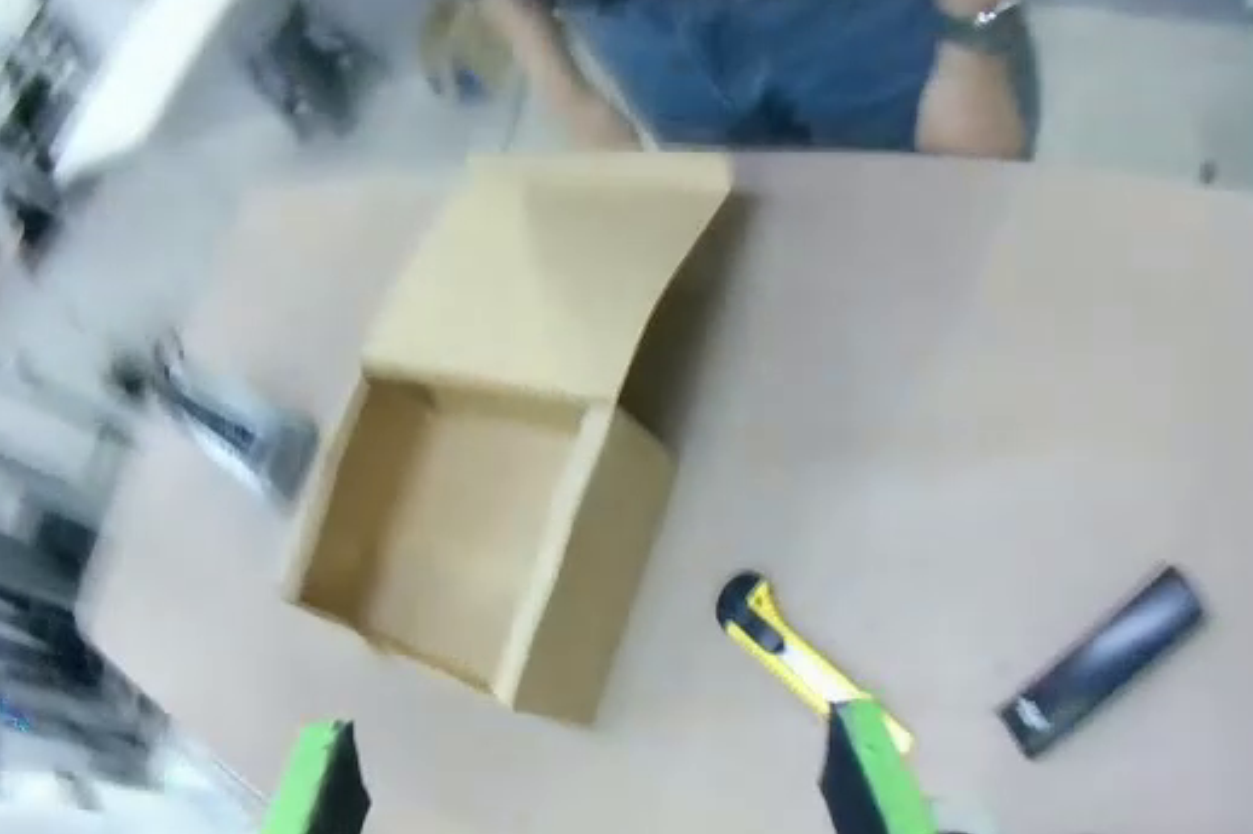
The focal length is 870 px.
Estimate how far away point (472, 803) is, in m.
0.567
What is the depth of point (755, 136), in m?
0.677
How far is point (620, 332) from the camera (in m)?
0.514
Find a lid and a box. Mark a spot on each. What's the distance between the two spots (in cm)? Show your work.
Lid: pixel (533, 286), depth ≈ 57.6 cm
Box: pixel (489, 491), depth ≈ 64.8 cm
Gap across the image ≈ 14.3 cm
Depth gap = 64.8 − 57.6 = 7.2 cm
Total distance = √(gap across the image² + depth gap²) = √(14.3² + 7.2²) = 16.0 cm
